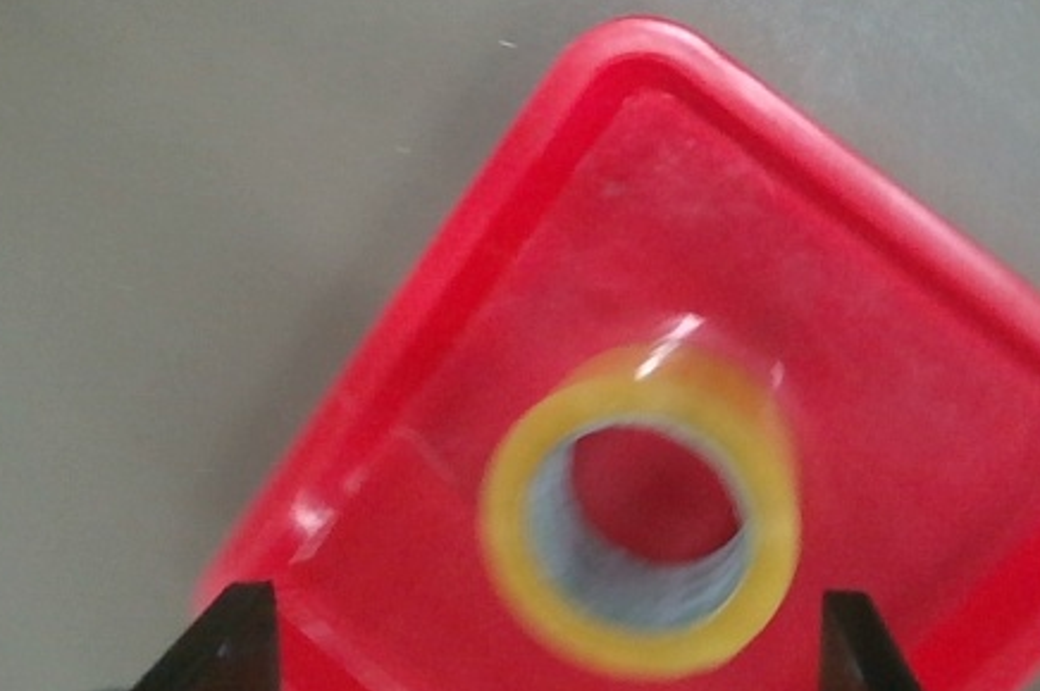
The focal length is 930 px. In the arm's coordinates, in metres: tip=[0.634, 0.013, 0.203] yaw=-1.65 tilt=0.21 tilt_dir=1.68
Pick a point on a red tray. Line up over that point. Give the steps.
Red tray: at (998, 475)
Spot straight below the gripper: (675, 379)
Gap right in the image ≈ 0.114 m
Gap up in the image ≈ -0.044 m
Image right, in the arm's axes = (cos(yaw), sin(yaw)) = (cos(-1.65), sin(-1.65)) = (-0.079, -0.997)
Image up, in the arm's axes = (-sin(yaw), cos(yaw)) = (0.997, -0.079)
Move = gap right × image right + gap up × image up = 0.114 × (-0.079, -0.997) + (-0.044) × (0.997, -0.079) = (-0.053, -0.110) m
New position = tip + move = (0.634, 0.013) + (-0.053, -0.110) = (0.581, -0.097) m
Distance to move = √((-0.053)² + (-0.110)²) = 0.122 m
Lined up before moving (within 0.02 m)? 0.122 ≥ 0.02, so no
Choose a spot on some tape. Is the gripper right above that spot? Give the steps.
Tape: at (621, 615)
Spot straight below the gripper: (675, 379)
Gap right in the image ≈ -0.021 m
Gap up in the image ≈ -0.091 m
Image right, in the arm's axes = (cos(yaw), sin(yaw)) = (cos(-1.65), sin(-1.65)) = (-0.079, -0.997)
Image up, in the arm's axes = (-sin(yaw), cos(yaw)) = (0.997, -0.079)
Move = gap right × image right + gap up × image up = -0.021 × (-0.079, -0.997) + (-0.091) × (0.997, -0.079) = (-0.089, 0.028) m
New position = tip + move = (0.634, 0.013) + (-0.089, 0.028) = (0.545, 0.041) m
Distance to move = √((-0.089)² + 0.028²) = 0.093 m
Lined up (within 0.02 m)? 0.093 ≥ 0.02, so no
